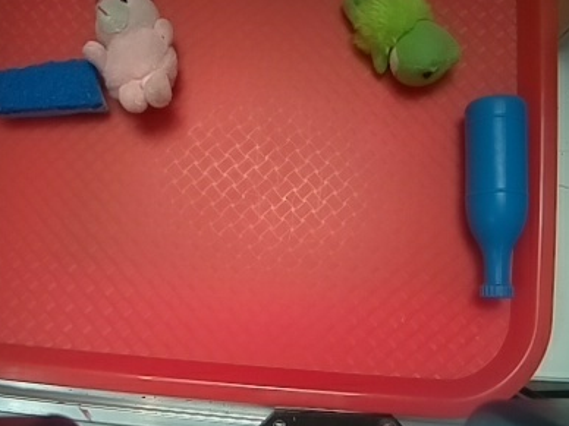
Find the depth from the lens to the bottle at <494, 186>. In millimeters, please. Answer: Roughly 262 millimeters from the viewpoint.
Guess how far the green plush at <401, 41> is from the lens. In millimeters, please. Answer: 281 millimeters.
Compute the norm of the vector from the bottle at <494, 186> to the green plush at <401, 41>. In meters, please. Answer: Around 0.096 meters, point to point.
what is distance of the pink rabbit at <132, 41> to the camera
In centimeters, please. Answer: Estimated at 27.5 centimeters.
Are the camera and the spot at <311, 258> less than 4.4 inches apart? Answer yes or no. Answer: No
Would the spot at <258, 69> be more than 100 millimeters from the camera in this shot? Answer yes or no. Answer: Yes
